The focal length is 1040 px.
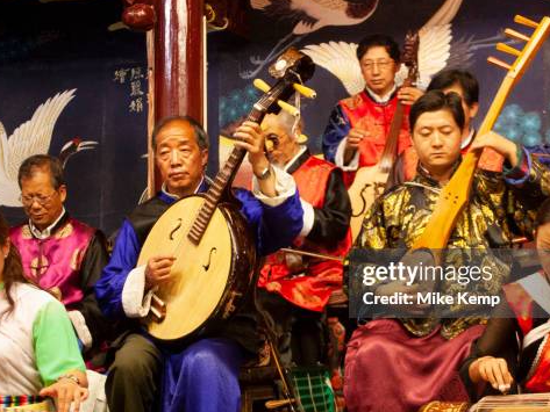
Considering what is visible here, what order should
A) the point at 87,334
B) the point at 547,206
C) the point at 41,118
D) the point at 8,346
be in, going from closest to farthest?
the point at 8,346
the point at 547,206
the point at 87,334
the point at 41,118

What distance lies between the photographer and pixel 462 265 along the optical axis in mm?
3970

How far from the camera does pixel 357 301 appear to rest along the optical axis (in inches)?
161

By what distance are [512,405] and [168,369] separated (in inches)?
57.0

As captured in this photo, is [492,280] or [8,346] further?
[492,280]

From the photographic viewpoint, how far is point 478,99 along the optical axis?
5.34 meters

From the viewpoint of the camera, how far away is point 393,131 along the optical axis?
5.44 metres

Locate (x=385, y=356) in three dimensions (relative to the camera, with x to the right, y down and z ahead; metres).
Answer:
(0.41, 0.56, 3.81)

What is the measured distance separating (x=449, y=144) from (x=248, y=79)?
7.23 ft

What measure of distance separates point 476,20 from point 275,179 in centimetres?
222

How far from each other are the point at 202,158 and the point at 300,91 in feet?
1.66

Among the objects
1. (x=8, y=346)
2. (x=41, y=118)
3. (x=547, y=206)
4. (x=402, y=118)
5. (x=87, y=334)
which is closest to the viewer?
(x=8, y=346)

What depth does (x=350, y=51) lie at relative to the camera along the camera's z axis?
19.1ft

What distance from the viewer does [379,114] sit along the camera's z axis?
18.6 ft

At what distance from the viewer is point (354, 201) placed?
5602 millimetres

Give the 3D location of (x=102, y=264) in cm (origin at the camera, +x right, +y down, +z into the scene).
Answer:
(-81, 27, 490)

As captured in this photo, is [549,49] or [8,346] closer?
[8,346]

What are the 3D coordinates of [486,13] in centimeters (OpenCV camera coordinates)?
(114, -104, 557)

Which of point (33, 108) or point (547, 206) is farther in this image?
point (33, 108)

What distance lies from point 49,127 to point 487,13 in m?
2.80

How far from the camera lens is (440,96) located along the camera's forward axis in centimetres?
416

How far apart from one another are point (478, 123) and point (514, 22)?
578 mm

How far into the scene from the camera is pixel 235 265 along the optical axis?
373 centimetres
